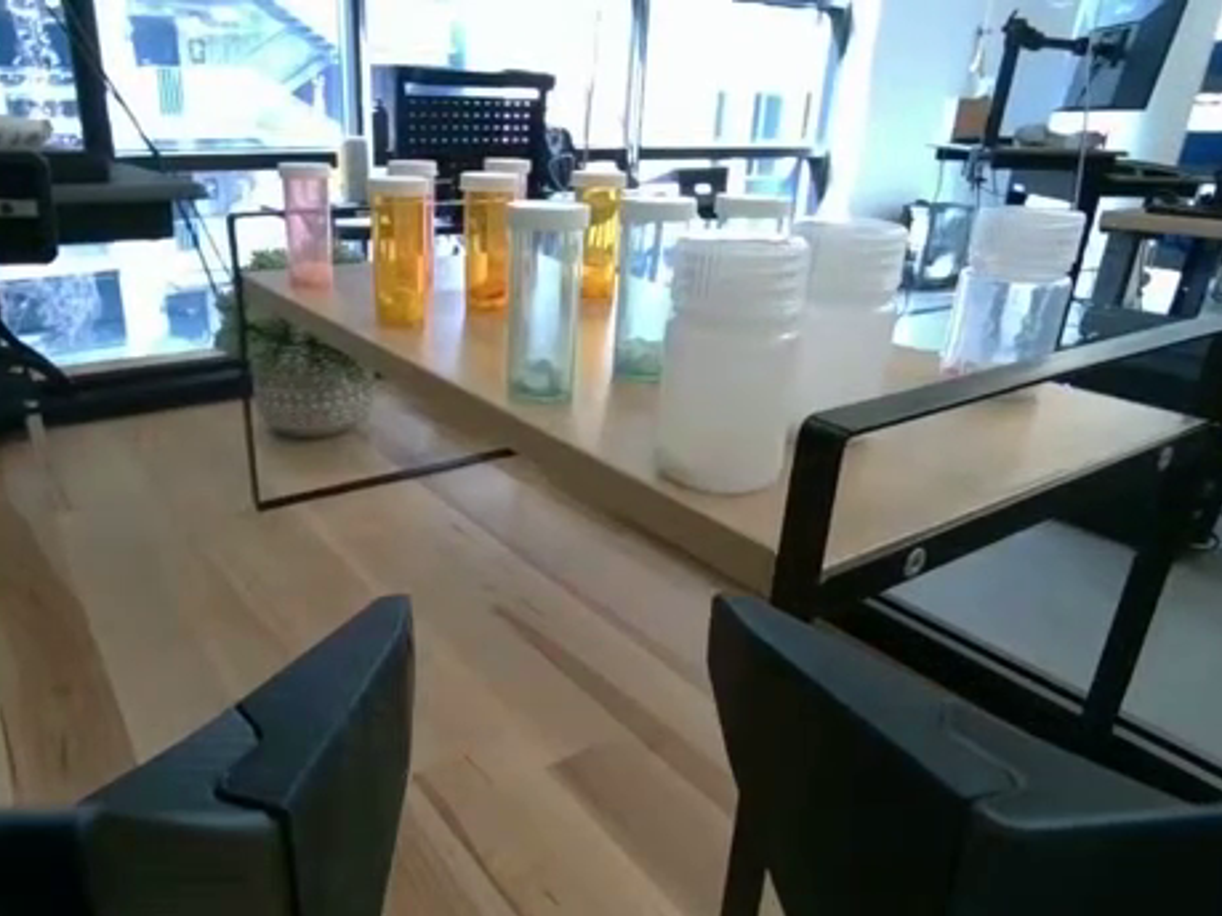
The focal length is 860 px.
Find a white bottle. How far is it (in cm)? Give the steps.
Position in the image: (738, 280)
Opposite edges: (717, 493), (743, 234)
Apparent size = √((743 − 717)² + (493 − 234)²) = 260 px
Actual size ≈ 6.3 cm
Distance = focal length × actual size ÷ apparent size = 860 × 6.3 ÷ 260 = 20.8 cm
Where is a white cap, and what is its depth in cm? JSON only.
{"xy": [533, 214], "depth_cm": 26.1}
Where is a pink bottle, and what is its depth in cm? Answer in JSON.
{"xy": [302, 174], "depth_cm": 43.8}
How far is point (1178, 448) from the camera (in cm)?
27.3
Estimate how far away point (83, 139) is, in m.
1.36
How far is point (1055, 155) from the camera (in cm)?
293.9
